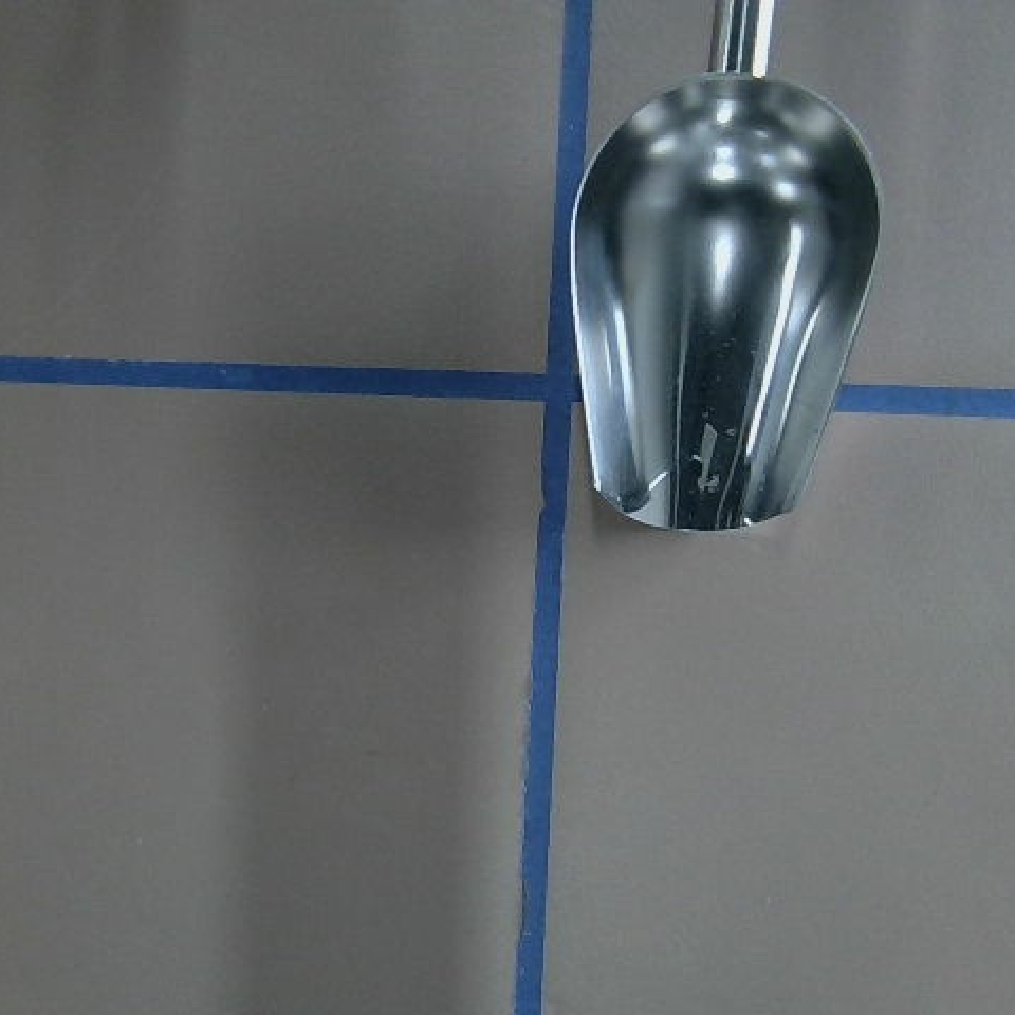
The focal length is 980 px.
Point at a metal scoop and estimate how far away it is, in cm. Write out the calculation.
Position in the image: (724, 220)
Endpoints: (571, 255), (869, 273)
Apparent span = √((869 - 571)² + (273 - 255)²) = 299 px
Physical span ≈ 9.4 cm
Distance = focal length · physical span / apparent span = 980 · 9.4 / 299 = 30.8 cm
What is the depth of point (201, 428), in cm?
37.2
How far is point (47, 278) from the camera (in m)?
0.377
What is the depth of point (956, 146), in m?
0.342
